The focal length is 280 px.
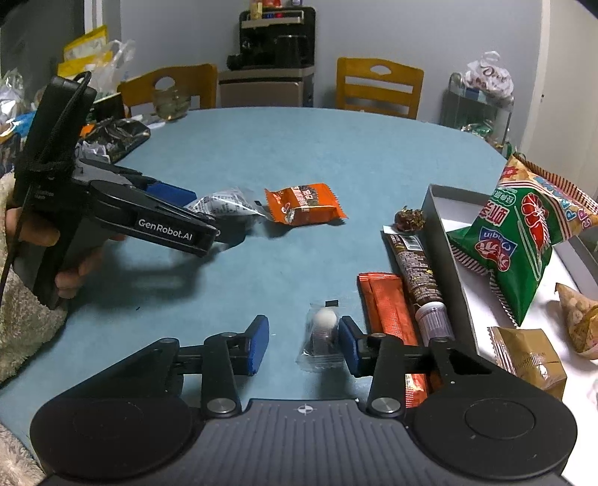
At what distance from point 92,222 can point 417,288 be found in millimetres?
218

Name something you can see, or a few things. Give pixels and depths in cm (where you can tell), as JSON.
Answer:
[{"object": "orange snack packet", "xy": [303, 204], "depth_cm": 24.6}, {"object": "small clear packet", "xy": [323, 329]}, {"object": "grey box", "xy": [445, 243], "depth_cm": 18.3}, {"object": "gold-wrapped candy", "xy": [409, 219], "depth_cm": 23.7}, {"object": "flat orange sachet", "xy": [385, 303], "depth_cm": 17.7}, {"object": "green prawn-cracker bag", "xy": [520, 239], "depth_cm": 15.3}]

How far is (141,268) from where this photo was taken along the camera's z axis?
21.3 cm

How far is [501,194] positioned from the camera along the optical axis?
17.2 cm

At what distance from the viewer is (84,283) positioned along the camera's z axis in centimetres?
19.6

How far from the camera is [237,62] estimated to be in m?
1.103

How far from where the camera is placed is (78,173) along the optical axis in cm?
12.4

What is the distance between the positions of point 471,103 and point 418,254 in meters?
1.457

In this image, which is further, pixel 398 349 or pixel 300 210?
pixel 300 210

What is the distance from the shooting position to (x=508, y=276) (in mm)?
166

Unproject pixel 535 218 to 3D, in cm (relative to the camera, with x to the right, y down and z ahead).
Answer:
(16.2, -2.8, 14.5)

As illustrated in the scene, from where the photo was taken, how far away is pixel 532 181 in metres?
0.154

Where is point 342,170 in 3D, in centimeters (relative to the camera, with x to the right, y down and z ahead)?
(4.8, -11.5, 35.3)

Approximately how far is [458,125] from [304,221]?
4.648ft

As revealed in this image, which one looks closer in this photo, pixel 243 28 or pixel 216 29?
pixel 243 28

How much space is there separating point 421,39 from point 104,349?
1.679 metres

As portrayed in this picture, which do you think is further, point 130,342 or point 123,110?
point 123,110

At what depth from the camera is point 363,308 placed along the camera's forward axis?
187 mm
